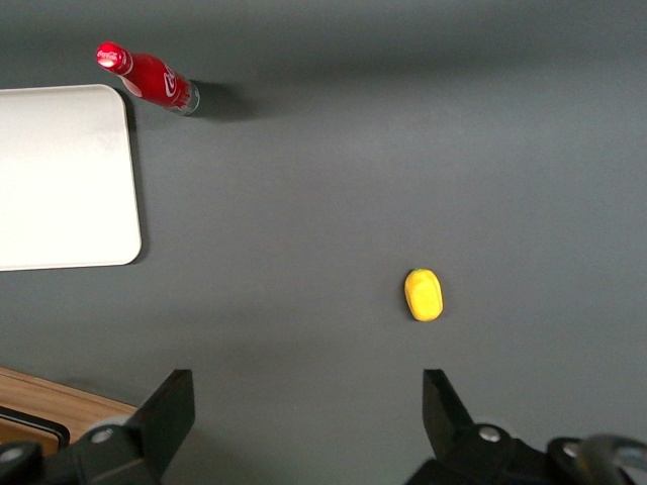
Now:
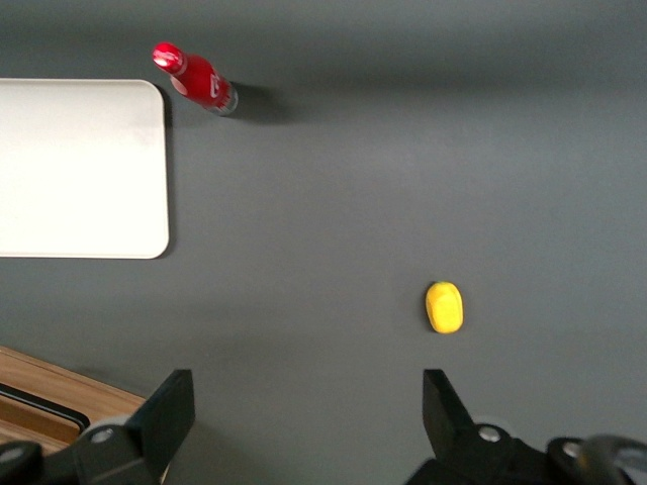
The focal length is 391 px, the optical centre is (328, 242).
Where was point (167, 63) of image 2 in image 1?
[112, 63]
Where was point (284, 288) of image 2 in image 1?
[261, 286]
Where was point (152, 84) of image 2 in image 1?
[111, 88]
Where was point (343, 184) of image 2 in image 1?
[313, 177]
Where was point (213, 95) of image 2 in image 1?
[169, 94]
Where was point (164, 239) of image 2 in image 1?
[136, 244]
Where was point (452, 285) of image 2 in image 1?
[430, 272]
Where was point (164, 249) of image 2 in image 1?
[137, 253]
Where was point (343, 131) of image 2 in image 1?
[309, 123]
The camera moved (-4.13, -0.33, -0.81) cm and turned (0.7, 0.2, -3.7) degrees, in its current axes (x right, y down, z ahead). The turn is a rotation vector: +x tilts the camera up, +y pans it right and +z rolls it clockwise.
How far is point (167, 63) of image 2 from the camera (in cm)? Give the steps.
Match in image 1: (112, 63)
Lens distortion: small
Without the rotation = (112, 63) rotated by (-0.7, -0.2, 3.7) degrees = (123, 55)
Parallax in x = 123 - 167 = -44 px
Pixels from centre = 123 - 328 = -205 px
Depth = (focal length * move right - pixels from centre * move ahead) / parallax = (391 * (-4.13) - (-205) * (-0.81)) / (-44) = (-1614.83 - 166.05) / (-44) = -1780.88 / (-44) = 40.5 cm
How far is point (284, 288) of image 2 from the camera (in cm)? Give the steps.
Match in image 1: (261, 286)
Lens distortion: small
Without the rotation = (261, 286) rotated by (-0.7, -0.2, 3.7) degrees = (257, 286)
Parallax in x = 257 - 284 = -27 px
Pixels from centre = 257 - 328 = -71 px
Depth = (focal length * move right - pixels from centre * move ahead) / parallax = (391 * (-4.13) - (-71) * (-0.81)) / (-27) = (-1614.83 - 57.51) / (-27) = -1672.34 / (-27) = 61.9 cm
